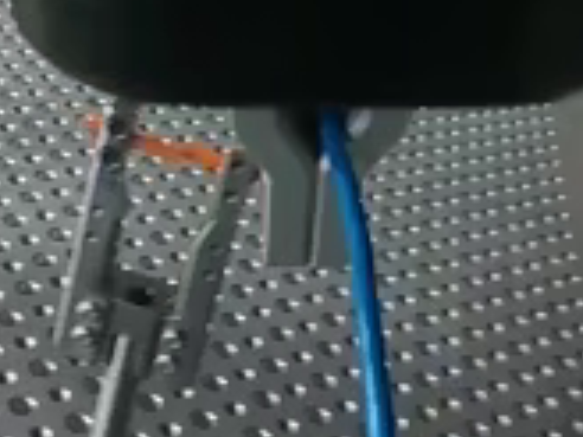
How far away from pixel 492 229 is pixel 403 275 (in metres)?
0.077

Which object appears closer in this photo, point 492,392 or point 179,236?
point 492,392

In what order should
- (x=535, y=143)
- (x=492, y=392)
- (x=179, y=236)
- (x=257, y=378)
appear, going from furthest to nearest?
1. (x=535, y=143)
2. (x=179, y=236)
3. (x=492, y=392)
4. (x=257, y=378)

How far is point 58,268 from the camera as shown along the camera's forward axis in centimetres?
43.0

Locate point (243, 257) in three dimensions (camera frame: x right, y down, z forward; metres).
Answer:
(-0.021, 0.017, 0.471)

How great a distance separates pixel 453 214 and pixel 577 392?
126mm

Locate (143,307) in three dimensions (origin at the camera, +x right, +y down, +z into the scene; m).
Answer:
(-0.031, 0.019, 0.228)

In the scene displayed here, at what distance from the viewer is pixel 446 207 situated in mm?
555

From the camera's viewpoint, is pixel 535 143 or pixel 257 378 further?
pixel 535 143

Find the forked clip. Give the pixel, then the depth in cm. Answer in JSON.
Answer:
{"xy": [151, 246], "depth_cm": 45.9}

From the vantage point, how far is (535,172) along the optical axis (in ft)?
2.024

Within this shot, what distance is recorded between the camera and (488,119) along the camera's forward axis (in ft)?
2.171

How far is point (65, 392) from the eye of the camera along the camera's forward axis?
14.75 inches

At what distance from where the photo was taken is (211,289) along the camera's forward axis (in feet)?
0.736

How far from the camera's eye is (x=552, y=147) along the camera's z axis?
25.60 inches

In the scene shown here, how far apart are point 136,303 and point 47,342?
0.559 ft

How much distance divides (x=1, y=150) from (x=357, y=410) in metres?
0.205

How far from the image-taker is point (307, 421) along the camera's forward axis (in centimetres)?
39.5
